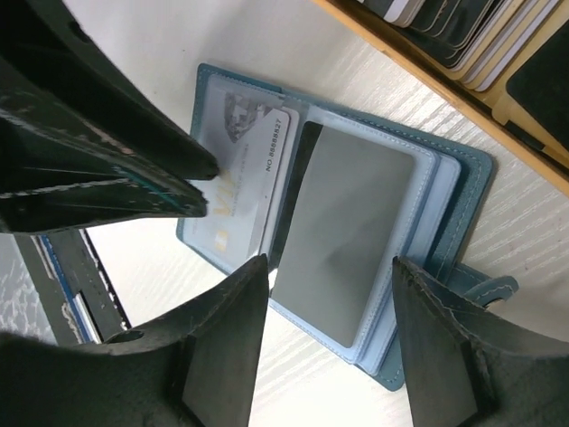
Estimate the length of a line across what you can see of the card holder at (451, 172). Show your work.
Physical size ≈ 9.8 cm
Edges: (281, 313), (349, 110)
Size in pixels = √((349 - 281)² + (313 - 110)²) = 214 px
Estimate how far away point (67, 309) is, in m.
0.33
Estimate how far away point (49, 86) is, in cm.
15.8
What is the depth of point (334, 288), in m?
0.17
